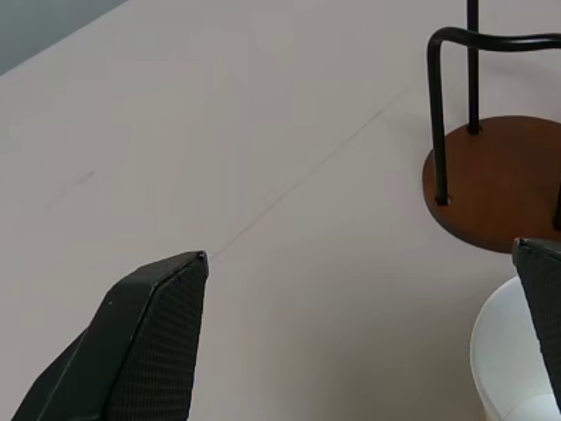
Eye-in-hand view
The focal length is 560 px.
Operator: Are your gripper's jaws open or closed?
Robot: The jaws are open, with a wide gap between them.
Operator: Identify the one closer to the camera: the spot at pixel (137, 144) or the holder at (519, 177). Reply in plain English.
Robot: Should be the holder at (519, 177).
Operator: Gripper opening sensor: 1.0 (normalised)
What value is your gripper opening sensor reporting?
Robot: 1.0 (normalised)
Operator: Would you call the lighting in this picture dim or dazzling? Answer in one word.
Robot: Dim
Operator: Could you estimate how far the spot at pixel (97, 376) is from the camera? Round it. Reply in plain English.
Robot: The depth is 7 cm.
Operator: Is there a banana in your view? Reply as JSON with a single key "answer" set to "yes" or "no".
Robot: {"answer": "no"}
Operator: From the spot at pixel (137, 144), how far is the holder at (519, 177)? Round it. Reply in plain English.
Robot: Looks like 28 cm.
